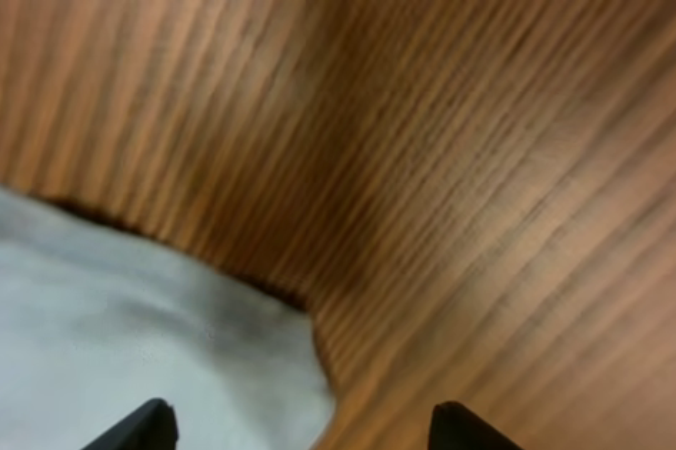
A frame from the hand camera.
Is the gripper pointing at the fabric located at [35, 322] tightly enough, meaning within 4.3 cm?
no
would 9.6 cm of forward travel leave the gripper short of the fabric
no
